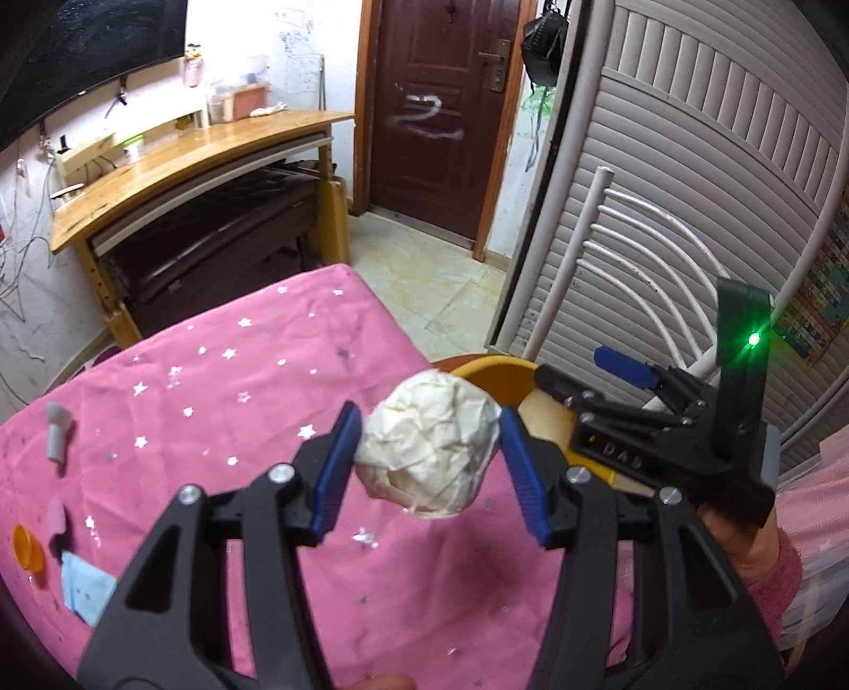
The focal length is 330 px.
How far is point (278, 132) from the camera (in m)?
0.810
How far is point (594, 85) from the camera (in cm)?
50.2
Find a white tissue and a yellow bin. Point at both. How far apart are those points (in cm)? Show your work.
White tissue: pixel (429, 441), depth ≈ 9.8 cm
Yellow bin: pixel (505, 377), depth ≈ 40.9 cm
Difference across the image ≈ 9.9 cm
Depth difference = 40.9 − 9.8 = 31.1 cm
Total distance = √(difference across the image² + depth difference²) = √(9.9² + 31.1²) = 32.6 cm
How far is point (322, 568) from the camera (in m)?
0.137
